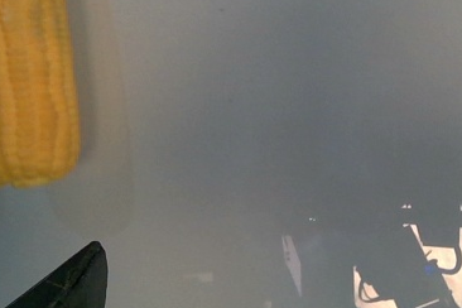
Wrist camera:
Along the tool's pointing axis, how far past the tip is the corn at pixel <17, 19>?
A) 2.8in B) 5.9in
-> B
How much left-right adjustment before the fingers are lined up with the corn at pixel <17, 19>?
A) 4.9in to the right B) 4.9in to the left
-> B
